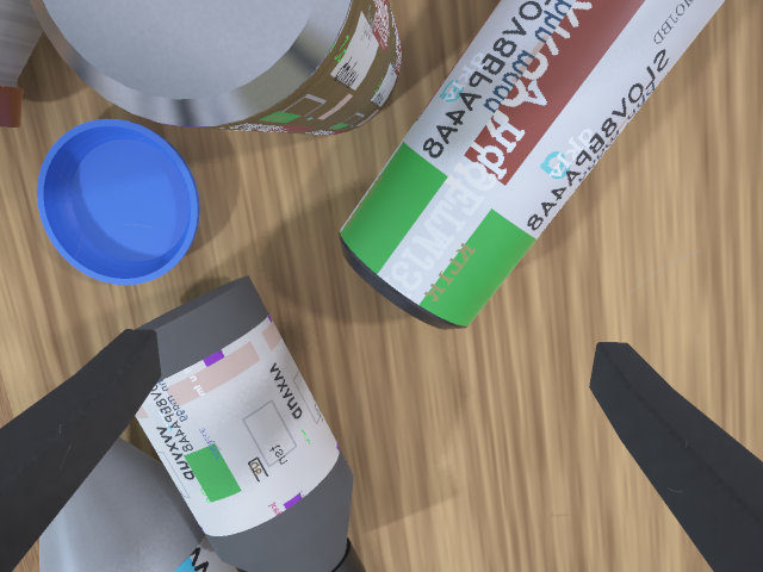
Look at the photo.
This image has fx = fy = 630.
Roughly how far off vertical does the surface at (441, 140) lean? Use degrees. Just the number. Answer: 51
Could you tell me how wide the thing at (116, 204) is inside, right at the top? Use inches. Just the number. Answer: 2
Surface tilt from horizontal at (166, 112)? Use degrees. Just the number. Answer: 45
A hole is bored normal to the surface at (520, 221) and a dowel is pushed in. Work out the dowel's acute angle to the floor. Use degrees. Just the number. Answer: 54
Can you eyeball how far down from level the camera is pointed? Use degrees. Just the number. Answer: 76
